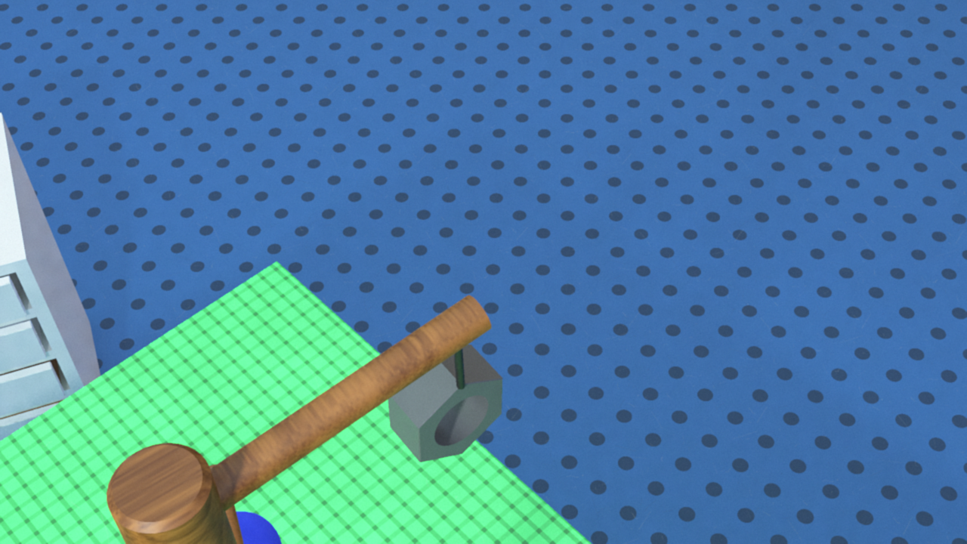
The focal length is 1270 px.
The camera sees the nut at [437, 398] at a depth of 1.3 feet.
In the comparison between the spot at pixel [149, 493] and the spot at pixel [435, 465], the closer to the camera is the spot at pixel [149, 493].
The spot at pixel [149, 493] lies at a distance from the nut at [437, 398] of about 0.3 feet.
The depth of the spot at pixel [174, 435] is 3.1 feet.
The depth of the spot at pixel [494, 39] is 7.6 feet.
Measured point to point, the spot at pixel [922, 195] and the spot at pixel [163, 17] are 4.6 feet apart.
